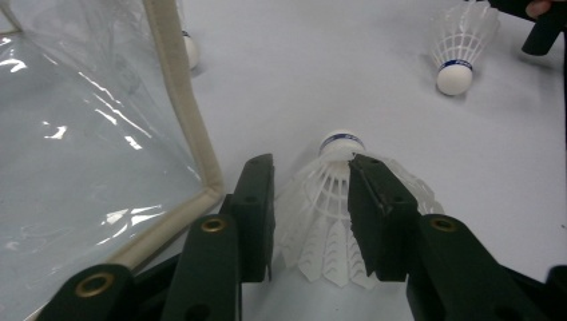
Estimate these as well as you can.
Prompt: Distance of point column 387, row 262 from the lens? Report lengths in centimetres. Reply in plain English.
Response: Its depth is about 7.6 centimetres.

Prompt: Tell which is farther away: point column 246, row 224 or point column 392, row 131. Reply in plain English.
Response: It would be point column 392, row 131.

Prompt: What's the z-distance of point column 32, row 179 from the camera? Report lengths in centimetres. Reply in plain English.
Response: The camera is 14.4 centimetres from point column 32, row 179.

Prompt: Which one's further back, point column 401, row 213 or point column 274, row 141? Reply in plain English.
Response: Point column 274, row 141 is deeper.

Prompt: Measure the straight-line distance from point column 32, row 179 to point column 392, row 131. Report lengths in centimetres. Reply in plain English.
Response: About 21.5 centimetres.

